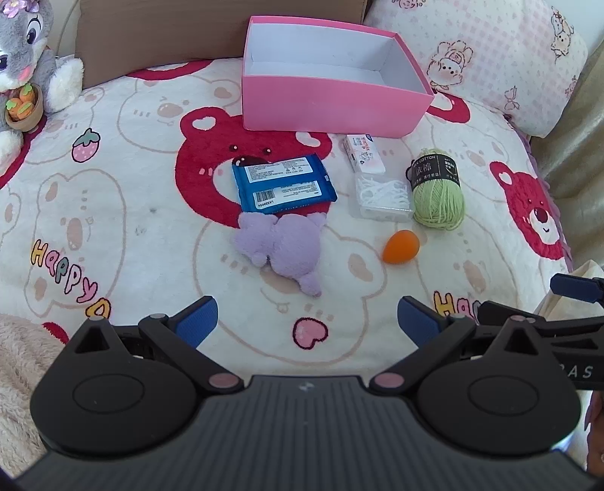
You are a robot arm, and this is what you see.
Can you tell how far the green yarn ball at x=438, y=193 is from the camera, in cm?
34.0

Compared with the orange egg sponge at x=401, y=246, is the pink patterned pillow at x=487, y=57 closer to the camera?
Nope

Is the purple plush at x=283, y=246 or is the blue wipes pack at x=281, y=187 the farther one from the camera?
blue wipes pack

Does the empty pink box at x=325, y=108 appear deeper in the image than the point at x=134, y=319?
Yep

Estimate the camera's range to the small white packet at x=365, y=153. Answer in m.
0.411

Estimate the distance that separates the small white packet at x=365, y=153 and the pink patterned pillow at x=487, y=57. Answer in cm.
43.2

